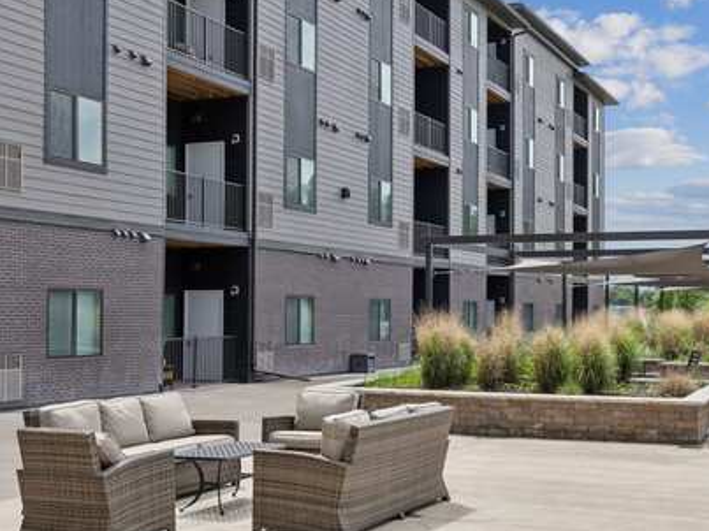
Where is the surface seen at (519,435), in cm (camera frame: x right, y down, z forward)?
(202, 208, 1323)

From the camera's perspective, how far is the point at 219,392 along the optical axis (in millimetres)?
21228

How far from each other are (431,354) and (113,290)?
7.30 meters

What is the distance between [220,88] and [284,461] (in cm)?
1698

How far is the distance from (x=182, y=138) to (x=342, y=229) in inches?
207

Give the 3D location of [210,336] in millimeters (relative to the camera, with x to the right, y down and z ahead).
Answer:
(-3216, 1594, 24505)

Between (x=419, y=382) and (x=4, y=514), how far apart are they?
8098mm

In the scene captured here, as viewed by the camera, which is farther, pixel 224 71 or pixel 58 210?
pixel 224 71

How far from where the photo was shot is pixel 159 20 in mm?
20945

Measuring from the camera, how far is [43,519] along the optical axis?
7068 millimetres

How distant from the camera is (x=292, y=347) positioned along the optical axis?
25.9m

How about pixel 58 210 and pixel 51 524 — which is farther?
pixel 58 210

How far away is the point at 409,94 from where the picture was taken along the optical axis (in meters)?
32.3

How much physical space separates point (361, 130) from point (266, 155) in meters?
4.98

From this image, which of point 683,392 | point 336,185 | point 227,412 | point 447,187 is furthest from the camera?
point 447,187

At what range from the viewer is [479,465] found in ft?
35.7

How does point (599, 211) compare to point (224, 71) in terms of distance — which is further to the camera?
point (599, 211)

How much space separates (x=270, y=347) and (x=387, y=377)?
27.2 ft

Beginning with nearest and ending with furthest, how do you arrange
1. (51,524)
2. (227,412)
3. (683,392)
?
(51,524) < (683,392) < (227,412)

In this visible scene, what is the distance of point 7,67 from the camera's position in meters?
17.3

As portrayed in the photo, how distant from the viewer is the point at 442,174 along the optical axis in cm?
3520

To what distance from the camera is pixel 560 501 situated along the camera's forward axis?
8.72 m

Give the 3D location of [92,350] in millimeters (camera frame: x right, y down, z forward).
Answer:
(-4583, 1497, 19295)
